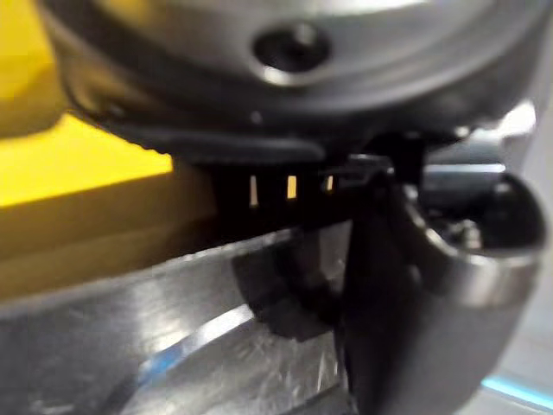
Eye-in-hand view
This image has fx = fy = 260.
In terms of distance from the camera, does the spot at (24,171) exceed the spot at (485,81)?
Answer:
Yes.
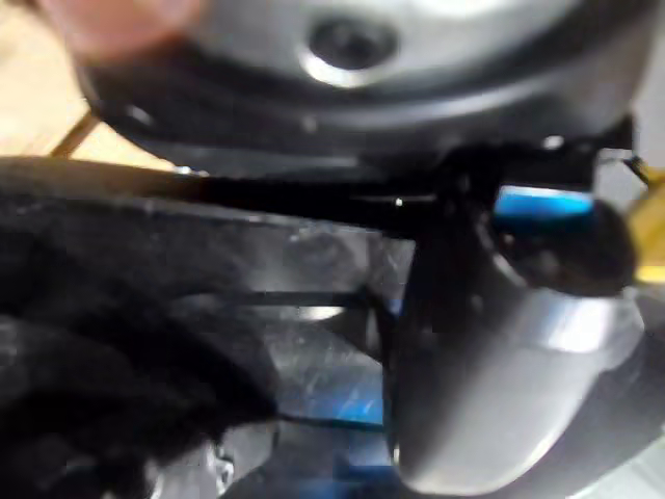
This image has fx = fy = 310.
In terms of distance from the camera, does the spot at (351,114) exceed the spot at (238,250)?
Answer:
No.
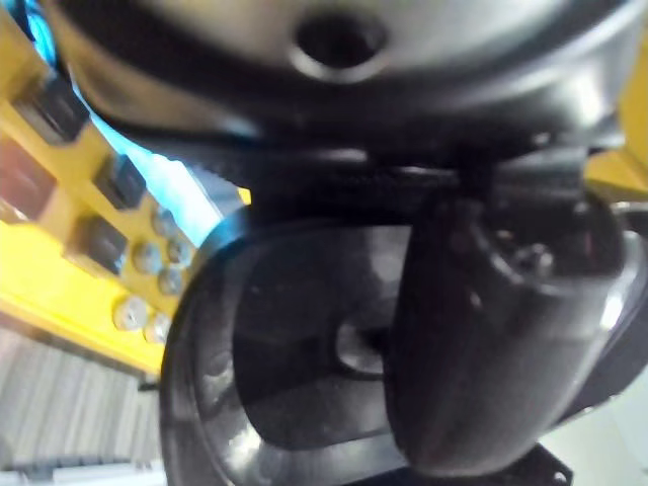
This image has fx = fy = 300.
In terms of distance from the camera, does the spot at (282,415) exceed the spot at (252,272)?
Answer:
Yes.
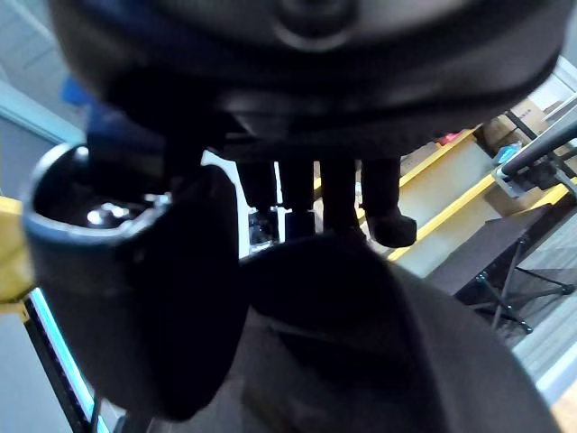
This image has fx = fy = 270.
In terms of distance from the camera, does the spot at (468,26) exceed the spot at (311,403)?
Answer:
No.
